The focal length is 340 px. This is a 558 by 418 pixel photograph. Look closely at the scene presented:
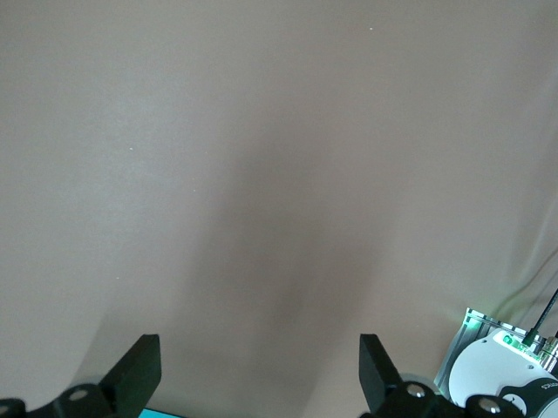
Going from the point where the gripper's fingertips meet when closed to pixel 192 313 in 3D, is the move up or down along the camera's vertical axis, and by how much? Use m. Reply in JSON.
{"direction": "down", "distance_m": 0.078}

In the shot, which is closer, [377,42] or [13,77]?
[13,77]

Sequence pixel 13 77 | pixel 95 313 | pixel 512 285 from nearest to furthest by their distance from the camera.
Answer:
1. pixel 13 77
2. pixel 95 313
3. pixel 512 285

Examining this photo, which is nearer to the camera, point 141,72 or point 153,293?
point 141,72

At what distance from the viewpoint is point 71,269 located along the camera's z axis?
0.418 meters

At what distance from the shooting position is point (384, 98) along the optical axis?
1.664 feet

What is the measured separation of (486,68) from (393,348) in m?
0.493

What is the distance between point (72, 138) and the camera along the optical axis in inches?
15.78

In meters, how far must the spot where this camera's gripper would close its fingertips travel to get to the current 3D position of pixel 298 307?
0.359

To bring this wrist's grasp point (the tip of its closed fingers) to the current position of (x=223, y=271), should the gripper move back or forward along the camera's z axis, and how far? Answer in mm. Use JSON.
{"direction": "forward", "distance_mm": 308}

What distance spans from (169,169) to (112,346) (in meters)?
0.246

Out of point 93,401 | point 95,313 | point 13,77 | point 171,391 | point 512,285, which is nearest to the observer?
point 93,401

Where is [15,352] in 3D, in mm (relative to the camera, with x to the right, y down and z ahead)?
(-328, 172, 413)

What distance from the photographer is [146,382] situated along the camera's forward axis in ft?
0.444

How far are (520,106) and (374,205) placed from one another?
1.066 feet

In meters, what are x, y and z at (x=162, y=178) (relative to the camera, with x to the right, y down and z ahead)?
(-0.153, -0.044, 0.435)

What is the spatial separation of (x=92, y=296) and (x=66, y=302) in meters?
0.031

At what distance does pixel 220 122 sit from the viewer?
1.462ft

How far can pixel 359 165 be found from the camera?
0.509 meters

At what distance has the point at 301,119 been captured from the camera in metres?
0.476

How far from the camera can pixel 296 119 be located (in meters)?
0.474

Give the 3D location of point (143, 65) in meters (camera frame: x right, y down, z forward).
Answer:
(-0.170, -0.181, 0.412)

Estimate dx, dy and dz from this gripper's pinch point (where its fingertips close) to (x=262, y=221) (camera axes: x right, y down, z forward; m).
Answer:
(-0.016, -0.050, 0.315)

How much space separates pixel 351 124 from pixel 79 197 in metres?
0.378

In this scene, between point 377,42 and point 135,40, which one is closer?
point 135,40

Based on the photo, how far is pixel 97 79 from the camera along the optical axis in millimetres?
400

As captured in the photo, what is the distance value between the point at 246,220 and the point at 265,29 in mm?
258
